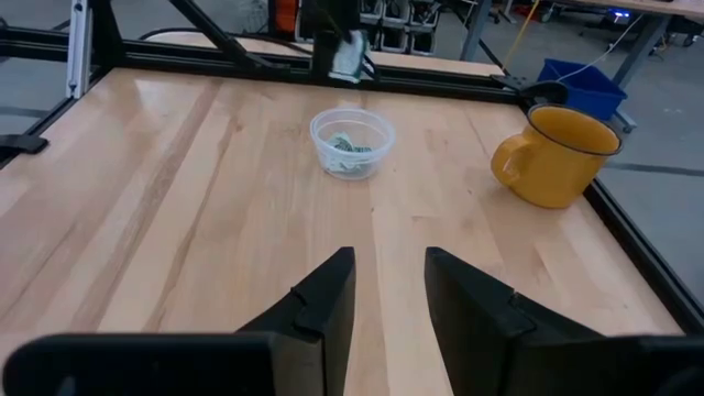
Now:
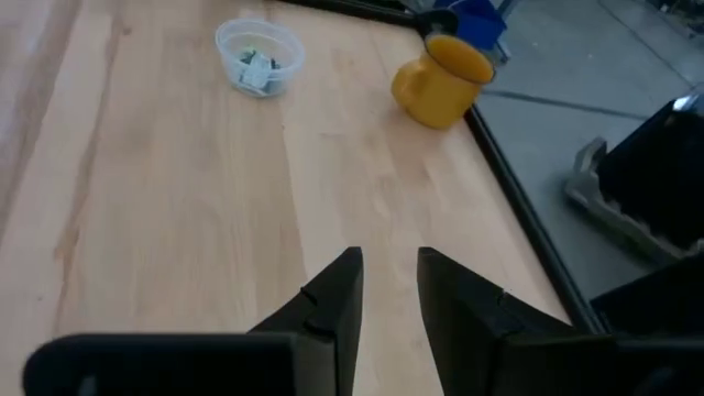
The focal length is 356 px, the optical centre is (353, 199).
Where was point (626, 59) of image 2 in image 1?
out of view
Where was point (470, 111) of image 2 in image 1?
[591, 187]
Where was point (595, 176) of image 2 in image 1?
out of view
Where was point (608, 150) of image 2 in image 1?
out of view
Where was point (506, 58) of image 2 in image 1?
[630, 128]
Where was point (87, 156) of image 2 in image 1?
[186, 240]
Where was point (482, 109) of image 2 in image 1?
[605, 183]
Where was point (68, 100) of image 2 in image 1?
[182, 189]
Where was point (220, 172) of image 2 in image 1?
[304, 257]
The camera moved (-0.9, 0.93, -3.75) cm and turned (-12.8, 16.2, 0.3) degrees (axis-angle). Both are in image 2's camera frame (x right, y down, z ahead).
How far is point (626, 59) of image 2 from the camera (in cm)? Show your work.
In image 1: out of view, so can't triangulate
Estimated depth ≈ 377.7 cm
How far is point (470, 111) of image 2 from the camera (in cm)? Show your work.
In image 1: (591, 187)
Lens distortion: small
Without the rotation = (591, 187) rotated by (12.8, -16.2, -0.3) degrees = (470, 111)
Shift in x = 470 - 470 = 0 px, too small to triangulate
Estimated depth ≈ 56.6 cm
